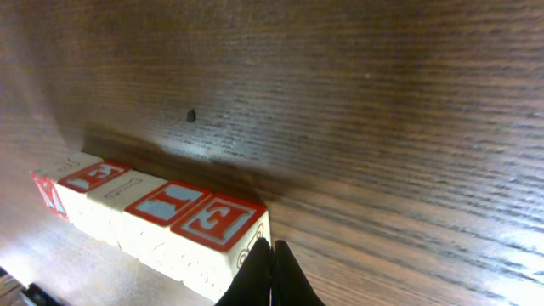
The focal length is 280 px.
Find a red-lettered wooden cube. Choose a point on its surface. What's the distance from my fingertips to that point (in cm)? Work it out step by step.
Where the fingertips would meet: pixel (268, 253), depth ≈ 9.5 cm
Red-lettered wooden cube: pixel (150, 215), depth ≈ 11.8 cm
Ahead = object depth − fingertip depth = 11.8 − 9.5 = 2.3 cm
Right of the fingertips ≈ -5.1 cm
Down from the fingertips ≈ -0.8 cm
Straight-line distance = √(ahead² + right² + down²) = √(2.3² + (-5.1)² + (-0.8)²) = 5.7 cm
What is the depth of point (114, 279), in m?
0.263
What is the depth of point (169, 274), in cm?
12.2
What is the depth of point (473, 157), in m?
0.072
